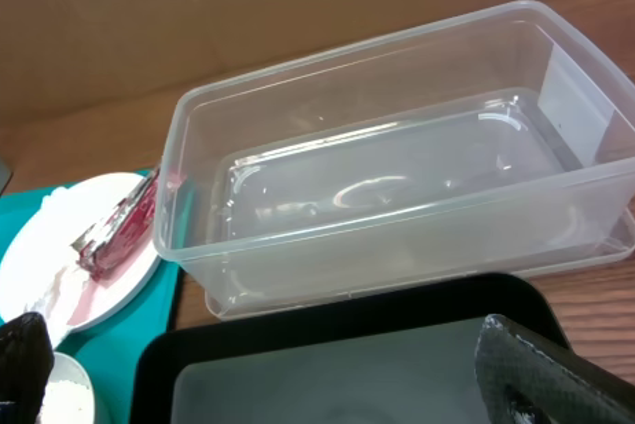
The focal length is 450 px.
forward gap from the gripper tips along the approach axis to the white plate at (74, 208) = 35.8 cm
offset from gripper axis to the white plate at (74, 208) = left: 20.8 cm; down: 16.7 cm
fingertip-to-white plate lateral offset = left: 20.8 cm
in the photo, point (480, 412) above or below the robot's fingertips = below
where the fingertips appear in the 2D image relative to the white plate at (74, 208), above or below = below
